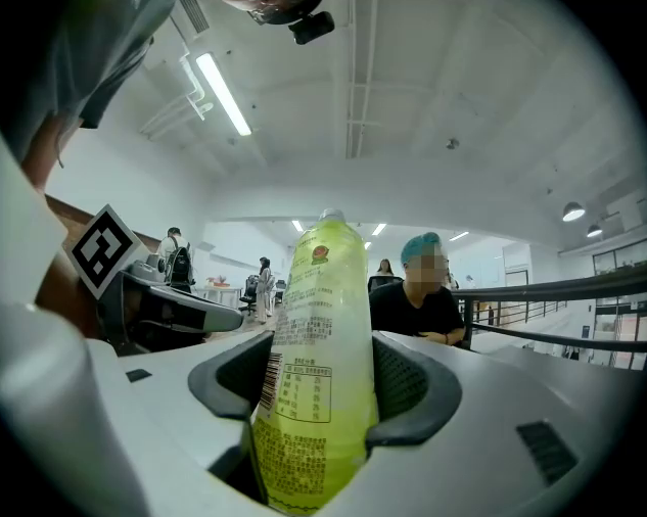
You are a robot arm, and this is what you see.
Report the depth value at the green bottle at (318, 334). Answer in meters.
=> 0.08 m.
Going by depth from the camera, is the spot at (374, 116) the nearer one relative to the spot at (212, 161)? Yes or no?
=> Yes.
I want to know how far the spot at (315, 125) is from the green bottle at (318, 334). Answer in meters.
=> 2.95 m.
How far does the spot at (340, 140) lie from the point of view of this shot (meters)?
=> 2.27 m.
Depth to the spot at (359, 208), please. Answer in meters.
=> 2.56 m.
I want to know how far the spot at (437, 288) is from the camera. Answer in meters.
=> 0.60 m.
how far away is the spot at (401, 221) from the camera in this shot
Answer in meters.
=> 2.51 m.
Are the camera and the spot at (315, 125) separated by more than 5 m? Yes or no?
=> No.
